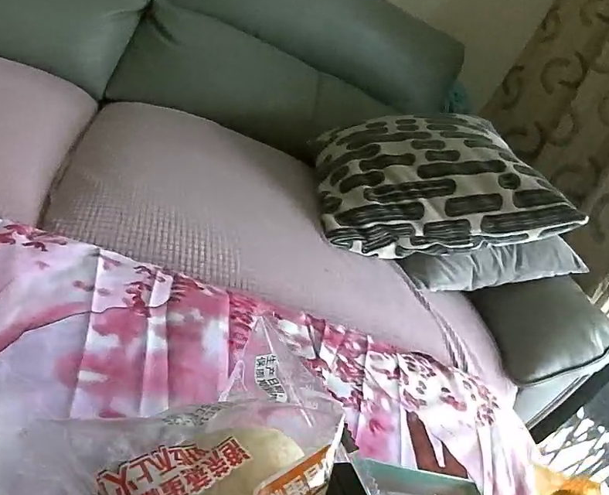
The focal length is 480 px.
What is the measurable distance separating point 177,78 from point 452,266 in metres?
0.627

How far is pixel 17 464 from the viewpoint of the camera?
202 millimetres

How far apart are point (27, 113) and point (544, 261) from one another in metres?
0.889

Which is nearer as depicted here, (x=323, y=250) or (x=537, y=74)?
(x=323, y=250)

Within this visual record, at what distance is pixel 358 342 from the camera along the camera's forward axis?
0.517m

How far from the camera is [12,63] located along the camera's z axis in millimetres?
726

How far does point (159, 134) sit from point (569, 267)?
77.4 cm

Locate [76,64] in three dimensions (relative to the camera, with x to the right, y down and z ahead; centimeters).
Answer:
(-42.7, -38.8, 82.2)

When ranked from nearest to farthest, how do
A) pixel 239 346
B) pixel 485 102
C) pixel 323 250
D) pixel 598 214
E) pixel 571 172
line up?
pixel 239 346
pixel 323 250
pixel 598 214
pixel 571 172
pixel 485 102

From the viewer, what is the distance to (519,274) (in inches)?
31.64

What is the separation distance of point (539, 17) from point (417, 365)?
4.888 ft

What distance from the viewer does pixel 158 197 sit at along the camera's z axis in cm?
54.1

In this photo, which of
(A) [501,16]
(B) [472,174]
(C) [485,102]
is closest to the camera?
(B) [472,174]

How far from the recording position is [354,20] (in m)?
1.057

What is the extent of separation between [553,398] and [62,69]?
3.838 feet

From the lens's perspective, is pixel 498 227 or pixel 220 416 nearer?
pixel 220 416

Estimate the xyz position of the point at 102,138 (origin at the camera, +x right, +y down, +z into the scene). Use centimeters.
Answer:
(-29.7, -17.9, 66.9)

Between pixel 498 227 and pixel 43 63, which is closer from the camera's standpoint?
pixel 498 227

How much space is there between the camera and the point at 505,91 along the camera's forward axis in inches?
59.30

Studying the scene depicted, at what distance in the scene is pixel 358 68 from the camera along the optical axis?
3.581 feet

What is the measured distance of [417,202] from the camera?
0.691m

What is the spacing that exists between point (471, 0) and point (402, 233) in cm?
111.0

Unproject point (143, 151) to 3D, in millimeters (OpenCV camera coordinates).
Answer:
(-219, -141, 635)
